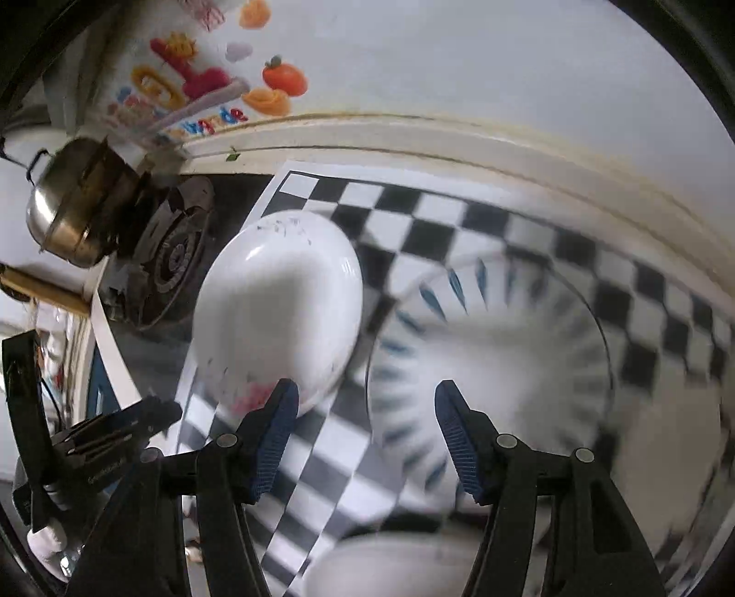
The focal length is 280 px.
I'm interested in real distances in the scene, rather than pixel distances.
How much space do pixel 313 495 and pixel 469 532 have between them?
0.14 m

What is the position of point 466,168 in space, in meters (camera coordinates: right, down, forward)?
(0.101, -0.144, 0.243)

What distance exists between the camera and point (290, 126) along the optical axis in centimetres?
30.1

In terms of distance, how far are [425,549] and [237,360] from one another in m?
0.26

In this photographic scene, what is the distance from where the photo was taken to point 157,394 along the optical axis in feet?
1.05

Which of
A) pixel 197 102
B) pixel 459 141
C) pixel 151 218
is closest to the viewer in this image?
pixel 459 141

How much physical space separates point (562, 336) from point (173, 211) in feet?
1.75

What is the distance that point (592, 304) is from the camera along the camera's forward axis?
0.17 metres

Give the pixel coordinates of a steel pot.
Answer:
(69, 206)

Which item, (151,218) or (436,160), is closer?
(436,160)

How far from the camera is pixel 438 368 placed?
21.0cm

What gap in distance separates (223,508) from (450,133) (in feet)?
0.98

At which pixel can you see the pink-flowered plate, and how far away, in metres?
(275,312), 0.276 metres

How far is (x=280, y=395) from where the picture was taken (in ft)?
0.34

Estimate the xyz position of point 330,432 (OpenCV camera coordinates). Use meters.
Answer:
(-0.031, 0.104, 0.226)

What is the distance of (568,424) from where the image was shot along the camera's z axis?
0.16 m

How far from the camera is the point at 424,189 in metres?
0.25

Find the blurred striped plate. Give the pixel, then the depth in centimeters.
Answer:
[491, 353], 19.8 centimeters

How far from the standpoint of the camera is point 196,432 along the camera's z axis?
27.7 cm

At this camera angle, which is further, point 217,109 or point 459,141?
point 217,109
